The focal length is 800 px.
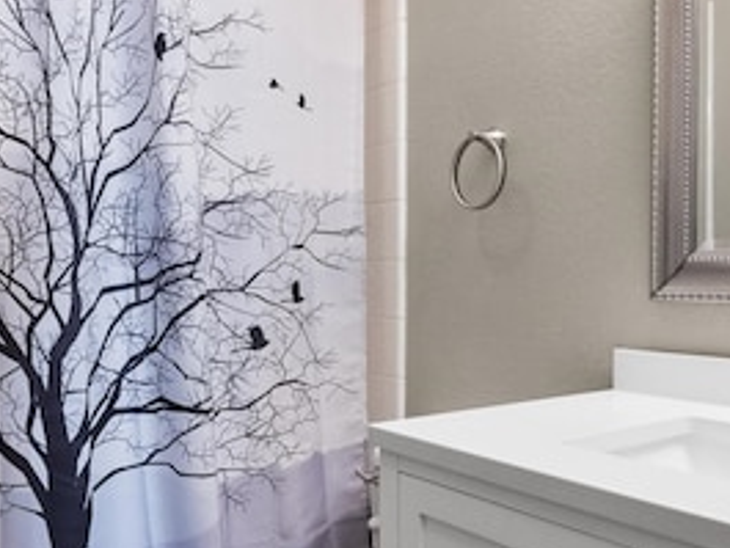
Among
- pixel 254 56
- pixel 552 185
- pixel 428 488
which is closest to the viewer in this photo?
pixel 428 488

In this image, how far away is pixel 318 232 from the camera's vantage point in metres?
1.94

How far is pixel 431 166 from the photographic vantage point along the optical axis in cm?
191

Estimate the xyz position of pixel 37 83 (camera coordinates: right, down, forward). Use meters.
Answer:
(-0.62, -0.36, 1.64)

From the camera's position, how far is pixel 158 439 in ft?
5.78

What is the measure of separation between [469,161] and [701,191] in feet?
1.94

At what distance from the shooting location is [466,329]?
5.88 feet

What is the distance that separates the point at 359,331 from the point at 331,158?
43 cm

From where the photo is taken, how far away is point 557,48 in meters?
1.56

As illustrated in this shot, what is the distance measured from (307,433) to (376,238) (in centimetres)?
52

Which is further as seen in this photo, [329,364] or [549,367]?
[329,364]

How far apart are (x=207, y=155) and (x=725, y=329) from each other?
1.12 metres

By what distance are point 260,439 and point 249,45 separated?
0.89 meters

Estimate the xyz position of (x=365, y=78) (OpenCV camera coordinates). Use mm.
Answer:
(10, -495, 2084)

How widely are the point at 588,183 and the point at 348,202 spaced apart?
2.21 ft

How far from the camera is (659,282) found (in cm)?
134

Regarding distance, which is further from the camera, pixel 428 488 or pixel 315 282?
pixel 315 282

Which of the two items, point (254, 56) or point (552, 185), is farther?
point (254, 56)

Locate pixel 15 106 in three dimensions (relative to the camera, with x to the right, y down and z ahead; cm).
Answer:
(-65, -32, 163)

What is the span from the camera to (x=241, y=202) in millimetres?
1829

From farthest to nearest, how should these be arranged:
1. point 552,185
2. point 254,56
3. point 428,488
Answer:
1. point 254,56
2. point 552,185
3. point 428,488

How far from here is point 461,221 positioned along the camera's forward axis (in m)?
1.81

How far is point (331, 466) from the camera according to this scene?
1.96 meters
